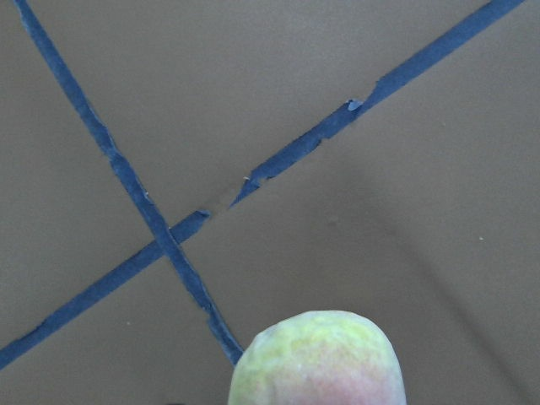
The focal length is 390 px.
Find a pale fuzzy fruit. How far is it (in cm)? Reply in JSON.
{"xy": [319, 358], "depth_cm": 13.9}
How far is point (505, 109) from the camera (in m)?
0.187
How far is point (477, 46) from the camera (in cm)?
19.1
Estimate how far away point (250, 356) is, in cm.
15.7
